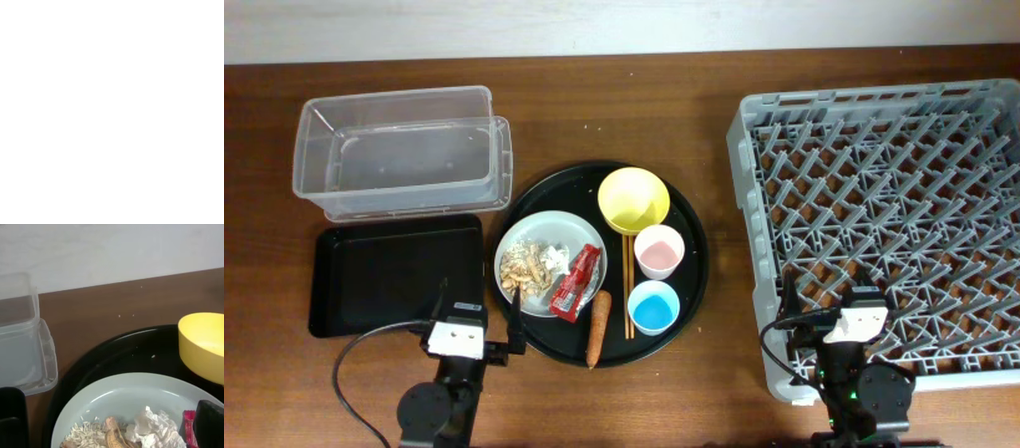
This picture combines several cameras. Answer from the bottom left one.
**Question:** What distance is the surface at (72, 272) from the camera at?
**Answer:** 60.0 cm.

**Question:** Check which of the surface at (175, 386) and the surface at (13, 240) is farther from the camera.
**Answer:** The surface at (13, 240).

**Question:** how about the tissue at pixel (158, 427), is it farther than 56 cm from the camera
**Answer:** Nope.

